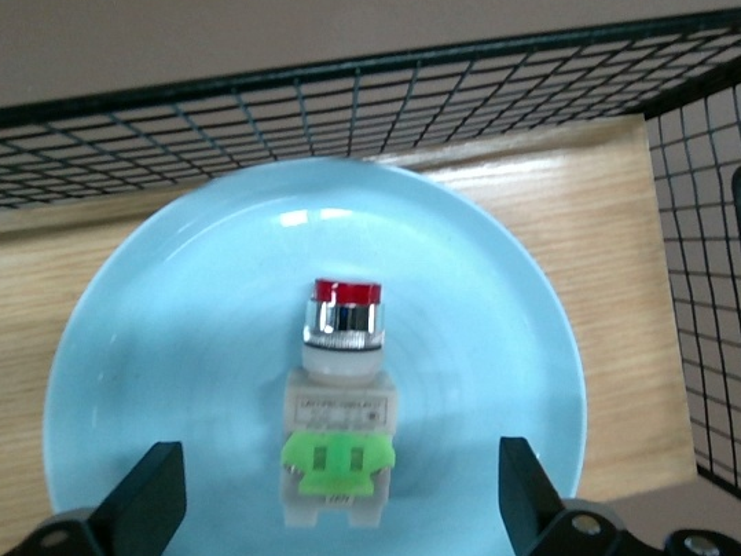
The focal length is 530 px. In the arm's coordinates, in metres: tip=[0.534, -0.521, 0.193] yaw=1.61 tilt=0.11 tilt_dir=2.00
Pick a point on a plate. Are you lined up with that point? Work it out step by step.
Plate: pixel (179, 347)
Where the gripper would land: (343, 438)
Gap right in the picture ~ -0.059 m
Gap up in the picture ~ 0.026 m
Picture right, in the arm's axes = (cos(yaw), sin(yaw)) = (cos(1.61), sin(1.61)) = (-0.039, 0.999)
Picture up, in the arm's axes = (-sin(yaw), cos(yaw)) = (-0.999, -0.039)
Move = gap right * picture right + gap up * picture up = -0.059 * (-0.039, 0.999) + 0.026 * (-0.999, -0.039) = (-0.024, -0.060) m
New position = tip + move = (0.534, -0.521) + (-0.024, -0.060) = (0.510, -0.581) m
Length of the move = sqrt((-0.024)**2 + (-0.060)**2) = 0.065 m
Lined up (within 0.02 m)? 0.065 >= 0.02, so no
